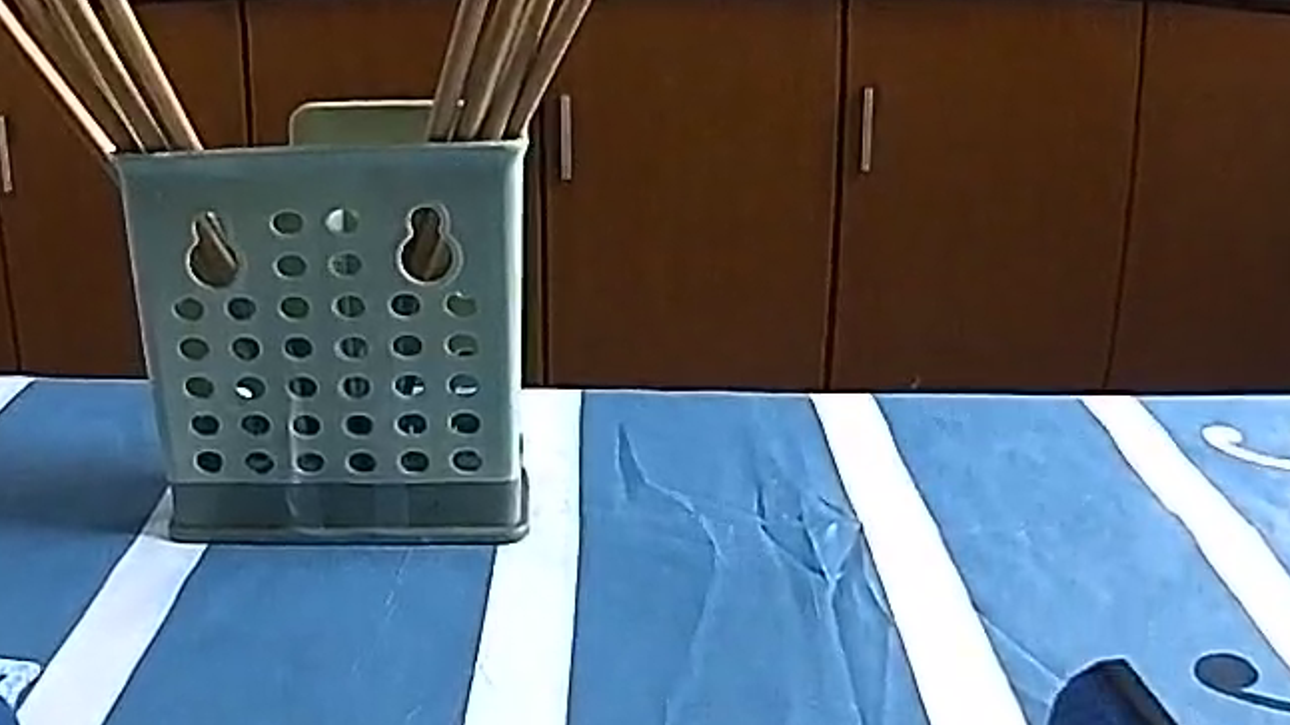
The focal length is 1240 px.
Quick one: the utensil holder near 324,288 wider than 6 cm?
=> yep
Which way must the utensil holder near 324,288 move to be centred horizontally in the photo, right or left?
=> right
